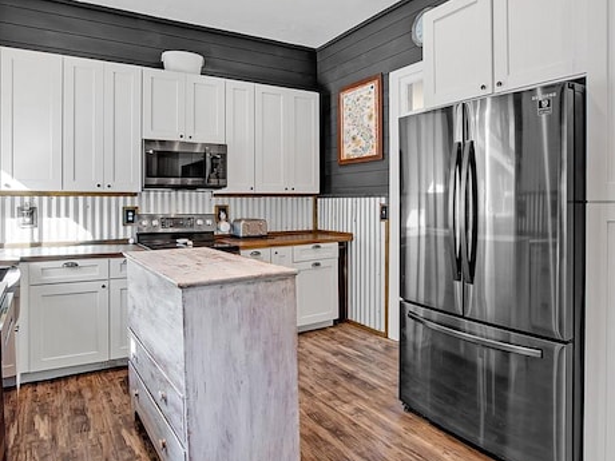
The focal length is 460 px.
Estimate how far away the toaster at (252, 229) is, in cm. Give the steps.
Edges: (232, 227), (268, 227)
Actual span ~ 33.6 cm
Span in the image = 268 - 232 = 36 px
Distance = focal length * actual span / span in the image = 460 * 33.6 / 36 = 429.3 cm
